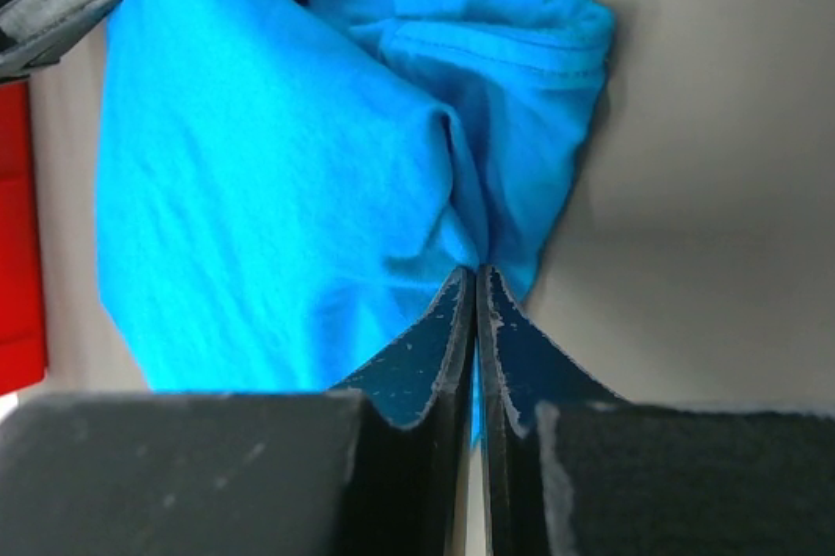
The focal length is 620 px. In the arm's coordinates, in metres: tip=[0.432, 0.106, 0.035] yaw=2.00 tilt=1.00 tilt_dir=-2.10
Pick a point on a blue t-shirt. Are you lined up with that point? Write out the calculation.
Blue t-shirt: at (257, 210)
Going straight down, the gripper lands at: (518, 271)
Error right in the picture ≈ -0.095 m
Error up in the picture ≈ 0.009 m
Picture right, in the arm's axes = (cos(yaw), sin(yaw)) = (cos(2.00), sin(2.00)) = (-0.416, 0.909)
Picture up, in the arm's axes = (-sin(yaw), cos(yaw)) = (-0.909, -0.416)
Move = error right * picture right + error up * picture up = -0.095 * (-0.416, 0.909) + 0.009 * (-0.909, -0.416) = (0.031, -0.090) m
Target = tip + move = (0.432, 0.106) + (0.031, -0.090) = (0.463, 0.016) m
Distance to move = sqrt(0.031^2 + (-0.090)^2) = 0.095 m
Lined up (within 0.02 m)? 0.095 >= 0.02, so no
